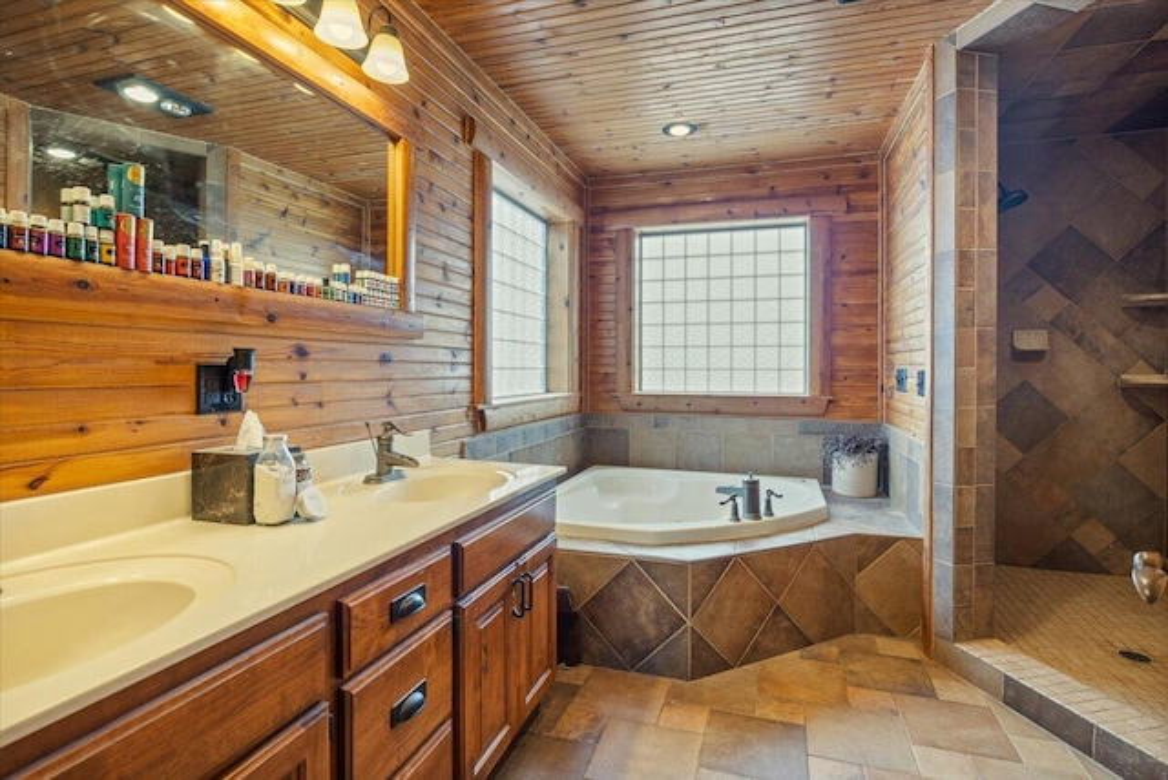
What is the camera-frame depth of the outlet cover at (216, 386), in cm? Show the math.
Opposite edges: (217, 363), (217, 413)
Real size across the line of sight ≈ 12.4 cm
Size in pixels = 413 - 363 = 50 px
Focal length ≈ 610 px
Distance = focal length × real size / size in pixels = 610 × 12.4 / 50 = 151.3 cm
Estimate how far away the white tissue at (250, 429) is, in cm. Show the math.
Opposite edges: (249, 409), (249, 450)
Real size across the line of sight ≈ 9.7 cm
Size in pixels = 450 - 409 = 41 px
Distance = focal length × real size / size in pixels = 610 × 9.7 / 41 = 144.3 cm
